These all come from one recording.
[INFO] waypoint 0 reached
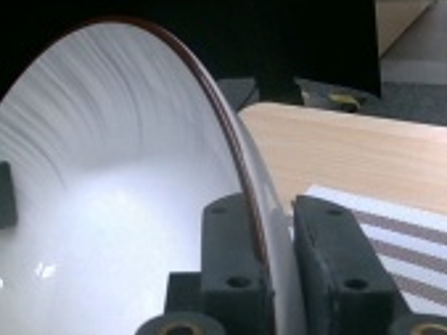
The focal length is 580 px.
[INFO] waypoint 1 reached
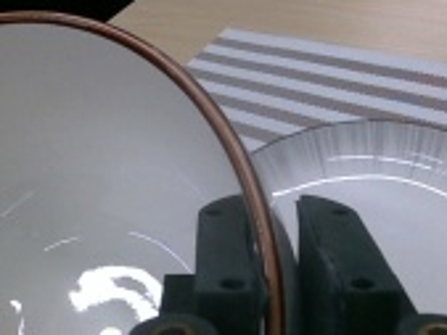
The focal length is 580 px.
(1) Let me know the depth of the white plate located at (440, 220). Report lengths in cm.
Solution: 29.6 cm.
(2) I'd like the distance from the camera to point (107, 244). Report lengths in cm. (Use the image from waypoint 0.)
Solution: 18.7 cm.
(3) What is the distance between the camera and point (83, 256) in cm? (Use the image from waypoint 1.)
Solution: 17.1 cm.
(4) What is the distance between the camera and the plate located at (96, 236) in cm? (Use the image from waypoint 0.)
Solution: 19.0 cm.
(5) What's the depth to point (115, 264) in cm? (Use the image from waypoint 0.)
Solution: 18.4 cm.
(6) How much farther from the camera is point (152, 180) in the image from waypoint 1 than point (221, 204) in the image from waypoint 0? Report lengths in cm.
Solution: 5.4 cm.
